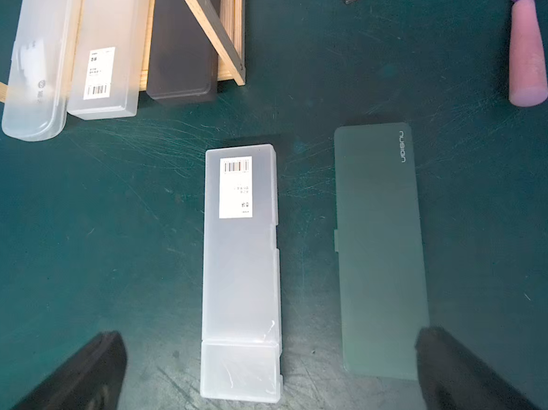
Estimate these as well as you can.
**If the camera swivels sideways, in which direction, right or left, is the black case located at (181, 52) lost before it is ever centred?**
right

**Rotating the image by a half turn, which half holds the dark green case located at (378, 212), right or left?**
left

